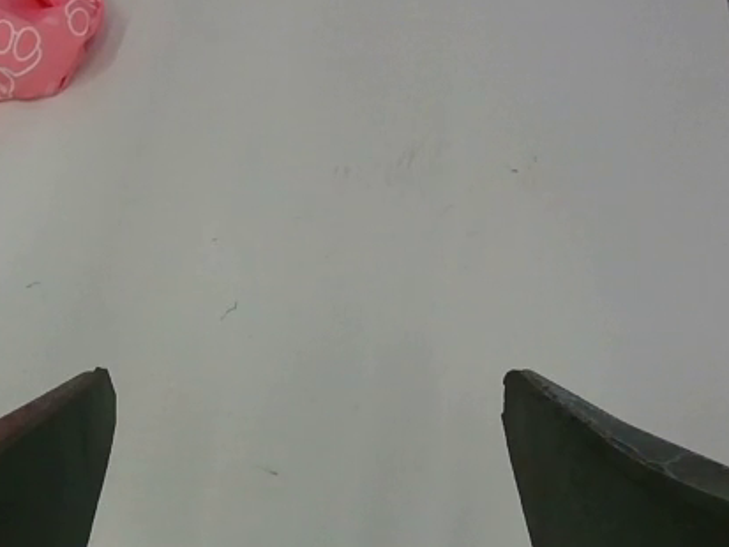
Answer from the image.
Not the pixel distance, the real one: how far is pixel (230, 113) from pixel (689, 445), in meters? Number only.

0.393

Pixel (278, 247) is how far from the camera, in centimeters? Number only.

47.3

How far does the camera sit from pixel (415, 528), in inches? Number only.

14.9

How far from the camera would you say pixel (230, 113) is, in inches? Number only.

21.2

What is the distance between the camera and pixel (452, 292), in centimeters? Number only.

46.1

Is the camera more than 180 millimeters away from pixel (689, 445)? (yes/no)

yes

